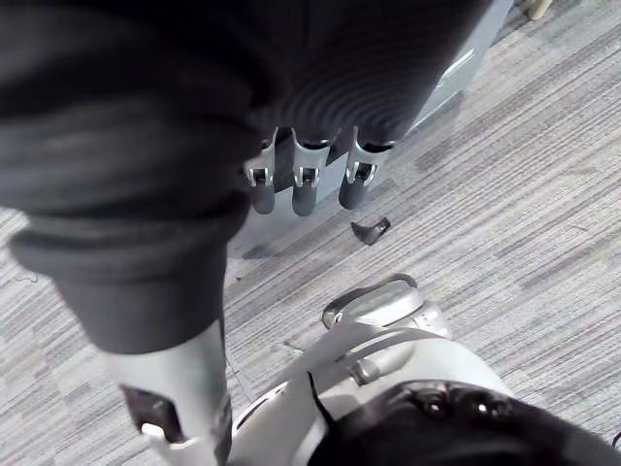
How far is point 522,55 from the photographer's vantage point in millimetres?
557

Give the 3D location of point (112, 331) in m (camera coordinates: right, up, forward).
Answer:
(-0.039, -0.018, 0.061)

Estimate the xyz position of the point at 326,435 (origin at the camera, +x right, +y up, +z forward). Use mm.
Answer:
(9, -70, 108)

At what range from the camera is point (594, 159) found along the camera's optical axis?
0.522 m

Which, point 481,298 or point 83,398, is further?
point 83,398

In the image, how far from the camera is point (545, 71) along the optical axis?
0.547 m

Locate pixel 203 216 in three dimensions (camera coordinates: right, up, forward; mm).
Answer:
(-19, 5, 57)

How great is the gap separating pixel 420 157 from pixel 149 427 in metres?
0.625

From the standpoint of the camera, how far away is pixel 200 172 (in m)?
0.053

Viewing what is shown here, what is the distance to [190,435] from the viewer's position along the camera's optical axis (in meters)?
0.076

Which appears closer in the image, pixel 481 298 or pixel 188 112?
pixel 188 112

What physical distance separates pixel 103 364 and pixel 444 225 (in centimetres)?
85.2

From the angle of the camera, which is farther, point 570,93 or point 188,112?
point 570,93

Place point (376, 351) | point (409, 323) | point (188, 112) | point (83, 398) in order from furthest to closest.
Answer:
1. point (83, 398)
2. point (409, 323)
3. point (376, 351)
4. point (188, 112)

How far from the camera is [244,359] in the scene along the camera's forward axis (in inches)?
25.34

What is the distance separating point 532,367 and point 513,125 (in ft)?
1.472

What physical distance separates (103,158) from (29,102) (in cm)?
1.0

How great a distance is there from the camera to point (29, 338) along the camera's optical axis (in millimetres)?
785

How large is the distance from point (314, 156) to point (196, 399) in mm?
147

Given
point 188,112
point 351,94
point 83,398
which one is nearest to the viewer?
point 188,112

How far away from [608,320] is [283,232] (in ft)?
2.020

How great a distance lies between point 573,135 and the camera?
53.1cm

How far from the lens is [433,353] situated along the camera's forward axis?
0.131 m
